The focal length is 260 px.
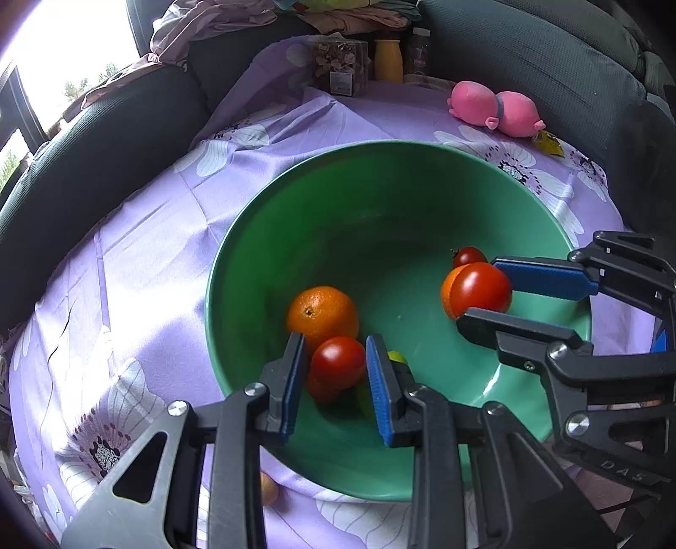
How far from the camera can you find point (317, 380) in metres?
0.129

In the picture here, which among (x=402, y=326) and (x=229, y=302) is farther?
(x=402, y=326)

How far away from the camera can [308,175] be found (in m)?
0.167

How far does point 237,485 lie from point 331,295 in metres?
0.119

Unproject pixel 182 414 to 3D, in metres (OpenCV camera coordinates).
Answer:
(-0.048, 0.042, 0.060)

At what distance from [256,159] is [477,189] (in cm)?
24.0

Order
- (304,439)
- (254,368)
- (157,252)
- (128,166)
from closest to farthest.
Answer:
1. (304,439)
2. (254,368)
3. (157,252)
4. (128,166)

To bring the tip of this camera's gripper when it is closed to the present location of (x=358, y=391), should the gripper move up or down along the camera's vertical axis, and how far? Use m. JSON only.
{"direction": "down", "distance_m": 0.030}

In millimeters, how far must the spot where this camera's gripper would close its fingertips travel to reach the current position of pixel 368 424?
55

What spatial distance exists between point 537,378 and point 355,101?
476mm

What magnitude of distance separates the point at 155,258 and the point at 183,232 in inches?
1.75

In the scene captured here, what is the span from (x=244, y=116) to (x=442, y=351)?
0.482m

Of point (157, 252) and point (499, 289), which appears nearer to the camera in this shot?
point (499, 289)

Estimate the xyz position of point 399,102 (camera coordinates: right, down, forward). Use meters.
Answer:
(0.110, -0.319, 0.390)

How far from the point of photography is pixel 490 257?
0.176 metres

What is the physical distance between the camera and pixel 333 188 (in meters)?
0.182

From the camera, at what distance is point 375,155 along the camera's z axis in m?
0.172

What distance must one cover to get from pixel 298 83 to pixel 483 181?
449 millimetres

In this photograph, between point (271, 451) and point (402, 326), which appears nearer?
point (271, 451)

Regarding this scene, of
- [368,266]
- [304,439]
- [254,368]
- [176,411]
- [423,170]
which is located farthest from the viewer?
[368,266]

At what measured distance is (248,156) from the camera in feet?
0.925

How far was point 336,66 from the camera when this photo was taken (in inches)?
14.35

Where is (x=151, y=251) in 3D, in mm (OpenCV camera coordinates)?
(-217, -29, 242)

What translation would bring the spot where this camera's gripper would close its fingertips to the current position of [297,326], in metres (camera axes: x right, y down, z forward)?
(-0.024, -0.006, 0.017)

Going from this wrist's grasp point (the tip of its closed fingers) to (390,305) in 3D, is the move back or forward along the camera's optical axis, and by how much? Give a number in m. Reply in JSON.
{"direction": "forward", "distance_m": 0.054}

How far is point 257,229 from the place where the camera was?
0.152 meters

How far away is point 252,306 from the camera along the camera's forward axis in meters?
0.146
